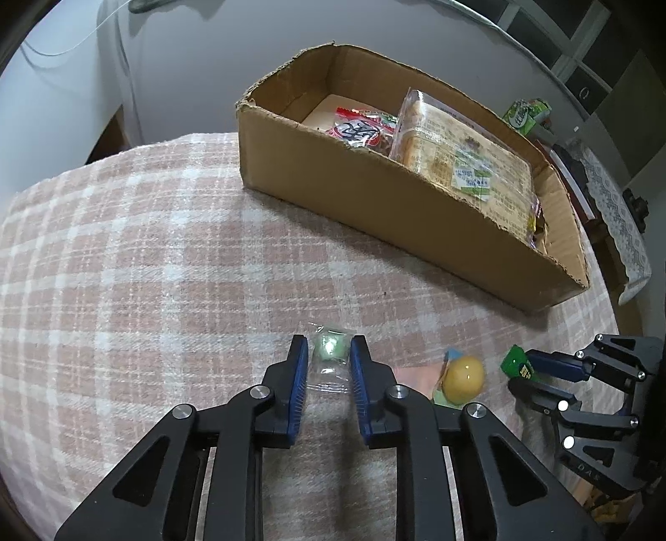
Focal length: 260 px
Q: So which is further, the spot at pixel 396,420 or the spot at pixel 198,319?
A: The spot at pixel 198,319.
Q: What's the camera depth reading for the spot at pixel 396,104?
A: 214 millimeters.
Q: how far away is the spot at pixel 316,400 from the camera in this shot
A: 115 millimeters.
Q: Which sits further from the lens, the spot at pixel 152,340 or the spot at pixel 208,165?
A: The spot at pixel 208,165.
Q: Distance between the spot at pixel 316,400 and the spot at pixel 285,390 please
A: 43 millimeters.
